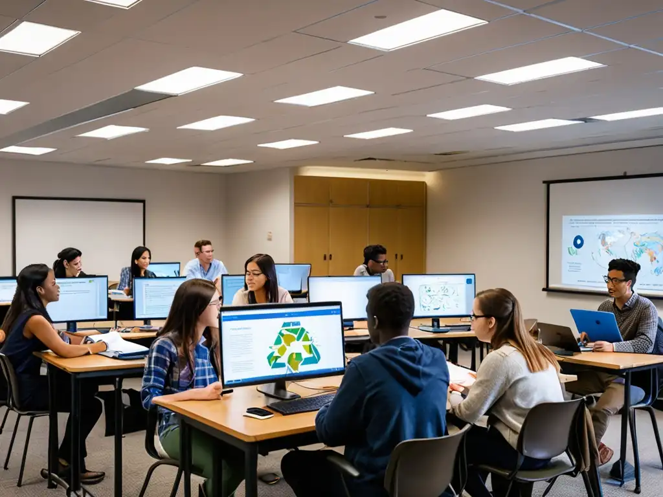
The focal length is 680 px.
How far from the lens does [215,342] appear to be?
3.32 metres

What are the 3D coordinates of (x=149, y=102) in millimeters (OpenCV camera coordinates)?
(-1465, -1177, 5504)

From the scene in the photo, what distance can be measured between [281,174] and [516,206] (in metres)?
3.57

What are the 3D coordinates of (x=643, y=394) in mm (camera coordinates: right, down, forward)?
(1997, 933, 4363)

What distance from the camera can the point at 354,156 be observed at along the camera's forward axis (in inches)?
358

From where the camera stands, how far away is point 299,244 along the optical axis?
1039 centimetres

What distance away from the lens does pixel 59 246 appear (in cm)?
1044

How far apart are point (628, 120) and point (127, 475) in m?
5.20

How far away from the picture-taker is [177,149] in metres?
8.52

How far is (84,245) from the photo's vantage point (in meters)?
10.6

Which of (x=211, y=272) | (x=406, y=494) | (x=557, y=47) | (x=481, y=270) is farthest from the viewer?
(x=481, y=270)

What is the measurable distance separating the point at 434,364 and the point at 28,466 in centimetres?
315

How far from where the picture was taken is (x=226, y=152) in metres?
8.75

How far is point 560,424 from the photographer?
2898mm

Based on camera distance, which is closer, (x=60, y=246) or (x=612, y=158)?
(x=612, y=158)

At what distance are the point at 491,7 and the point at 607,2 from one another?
52cm

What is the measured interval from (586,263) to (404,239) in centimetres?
320

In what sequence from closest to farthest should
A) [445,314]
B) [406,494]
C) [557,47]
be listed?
1. [406,494]
2. [557,47]
3. [445,314]

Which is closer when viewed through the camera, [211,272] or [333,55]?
[333,55]

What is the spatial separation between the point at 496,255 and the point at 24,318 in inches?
282

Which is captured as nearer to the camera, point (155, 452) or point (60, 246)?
point (155, 452)

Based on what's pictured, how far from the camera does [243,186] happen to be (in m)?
11.6

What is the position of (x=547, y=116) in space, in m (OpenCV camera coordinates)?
(1.91, -1.17, 6.05)
